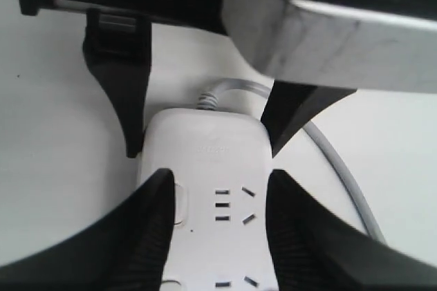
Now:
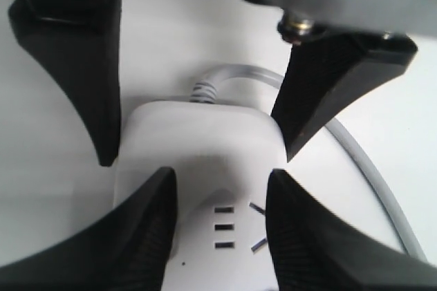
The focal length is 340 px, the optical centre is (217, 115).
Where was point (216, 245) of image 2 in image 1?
[216, 218]
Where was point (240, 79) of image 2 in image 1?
[236, 91]
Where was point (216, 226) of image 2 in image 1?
[216, 204]
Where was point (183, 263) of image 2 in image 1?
[191, 230]
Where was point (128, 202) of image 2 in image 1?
on the gripper
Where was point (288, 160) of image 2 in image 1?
[273, 156]
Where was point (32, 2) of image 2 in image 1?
[95, 40]
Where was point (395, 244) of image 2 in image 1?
[360, 225]
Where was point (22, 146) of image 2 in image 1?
[64, 141]
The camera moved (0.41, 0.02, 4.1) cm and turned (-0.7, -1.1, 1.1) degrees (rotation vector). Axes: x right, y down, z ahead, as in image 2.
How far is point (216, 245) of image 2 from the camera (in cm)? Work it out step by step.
Match in image 1: (216, 218)
Lens distortion: small
With the camera's turn undone = (216, 218) rotated by (0.7, 1.1, -1.1) degrees = (224, 213)
Shift in y = 213 - 245 = -32 px
Pixels from centre = 213 - 115 = 98 px
Depth = (focal length * move down - pixels from centre * move ahead) / shift = (340 * 0.02 - 98 * 4.1) / (-32) = (6.8 - 401.8) / (-32) = -395 / (-32) = 12.3 cm
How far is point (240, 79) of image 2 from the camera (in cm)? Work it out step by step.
Match in image 1: (236, 91)
Lens distortion: small
With the camera's turn undone = (236, 91) rotated by (0.7, 1.1, -1.1) degrees = (242, 86)
Shift in y = 86 - 79 = 7 px, too small to triangulate
Depth by eye ~ 18.8 cm
